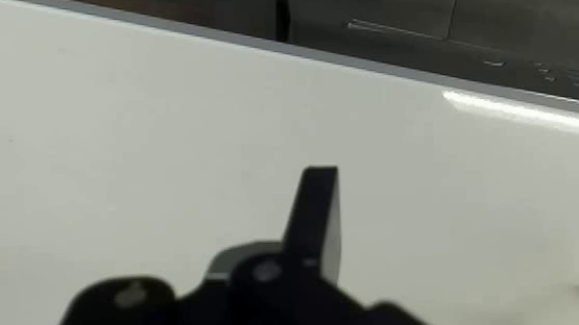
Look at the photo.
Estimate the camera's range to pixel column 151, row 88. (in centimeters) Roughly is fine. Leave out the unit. 46
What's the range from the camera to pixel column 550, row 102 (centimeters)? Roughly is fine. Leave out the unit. 46
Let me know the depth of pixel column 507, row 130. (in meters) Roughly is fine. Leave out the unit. 0.46
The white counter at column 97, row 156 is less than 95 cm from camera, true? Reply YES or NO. YES
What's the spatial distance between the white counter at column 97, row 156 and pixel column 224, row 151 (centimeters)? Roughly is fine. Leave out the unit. 7
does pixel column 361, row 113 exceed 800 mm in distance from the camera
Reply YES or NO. NO
